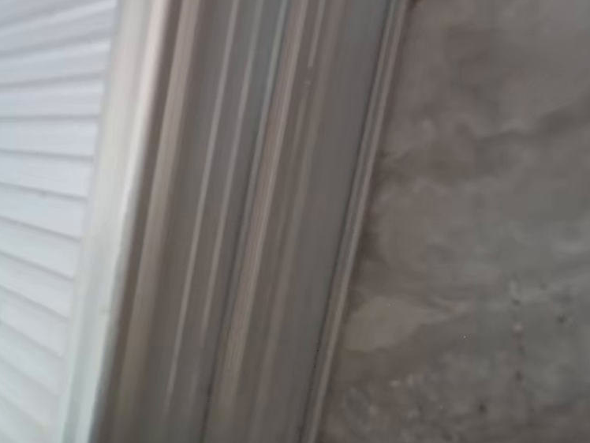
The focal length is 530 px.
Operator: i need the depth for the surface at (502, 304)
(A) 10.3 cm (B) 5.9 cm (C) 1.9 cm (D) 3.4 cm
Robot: (A)
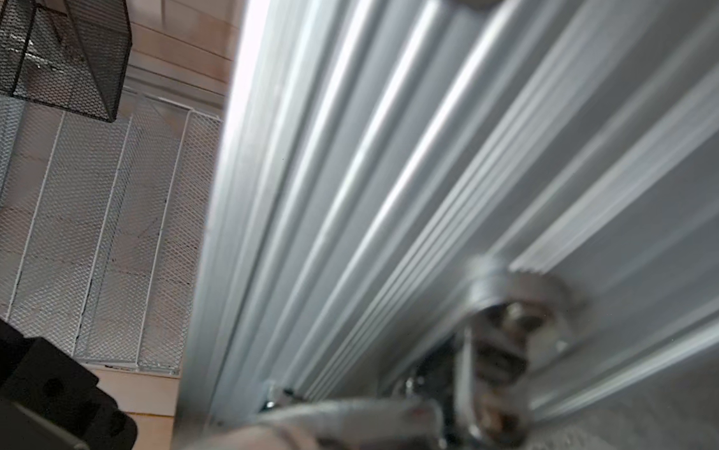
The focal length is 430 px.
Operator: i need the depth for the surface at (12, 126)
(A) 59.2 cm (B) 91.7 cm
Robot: (A)
